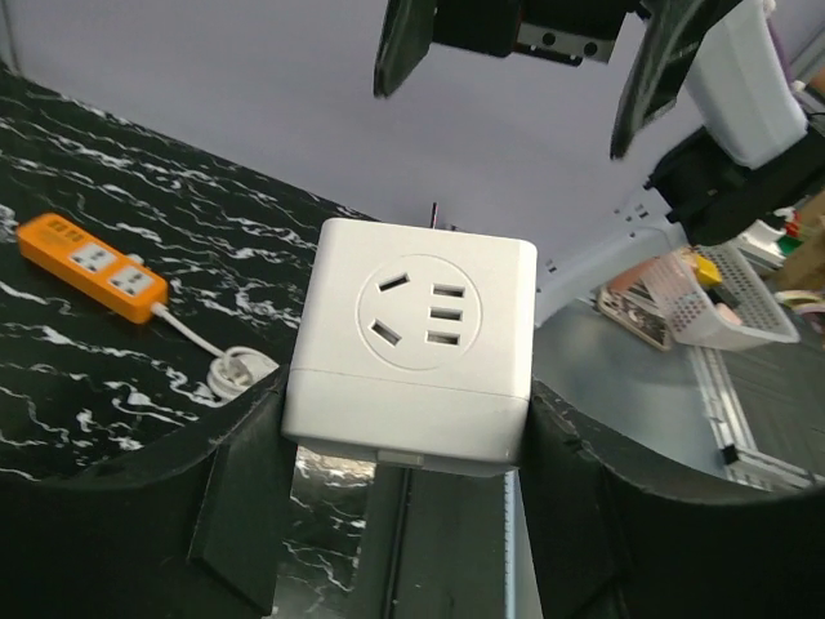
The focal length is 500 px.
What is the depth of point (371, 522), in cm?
51.7
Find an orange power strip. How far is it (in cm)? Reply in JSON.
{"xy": [75, 257], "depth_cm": 53.9}
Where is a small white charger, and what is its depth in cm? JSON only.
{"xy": [414, 357], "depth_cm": 11.9}
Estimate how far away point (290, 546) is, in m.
0.473
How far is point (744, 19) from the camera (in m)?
0.321
